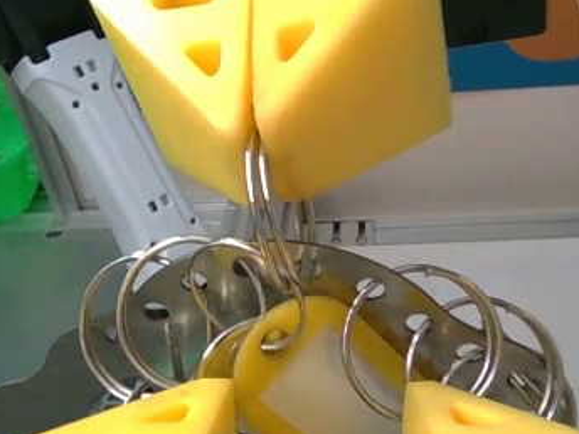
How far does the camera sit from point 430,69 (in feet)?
0.301

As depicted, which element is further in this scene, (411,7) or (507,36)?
(507,36)

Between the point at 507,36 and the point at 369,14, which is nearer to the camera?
the point at 369,14

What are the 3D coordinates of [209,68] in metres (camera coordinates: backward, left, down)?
(-0.087, 0.011, -0.020)

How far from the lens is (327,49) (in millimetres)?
79

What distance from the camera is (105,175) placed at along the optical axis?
0.446 metres

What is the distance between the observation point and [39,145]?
0.792 meters

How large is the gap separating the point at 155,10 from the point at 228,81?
18mm

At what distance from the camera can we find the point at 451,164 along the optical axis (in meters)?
0.774

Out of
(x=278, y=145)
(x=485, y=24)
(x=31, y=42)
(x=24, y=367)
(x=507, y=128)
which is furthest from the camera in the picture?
(x=507, y=128)

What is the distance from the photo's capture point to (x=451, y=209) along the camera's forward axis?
0.816m

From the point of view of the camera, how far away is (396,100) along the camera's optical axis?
0.294 ft

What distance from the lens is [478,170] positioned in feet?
2.551

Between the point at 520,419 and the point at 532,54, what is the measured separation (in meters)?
0.674

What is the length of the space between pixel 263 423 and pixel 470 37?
9.7 cm

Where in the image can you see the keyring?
(369, 306)

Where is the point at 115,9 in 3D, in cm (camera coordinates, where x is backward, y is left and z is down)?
(-9.1, 2.4, -2.9)

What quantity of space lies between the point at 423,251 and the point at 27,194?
0.499 meters
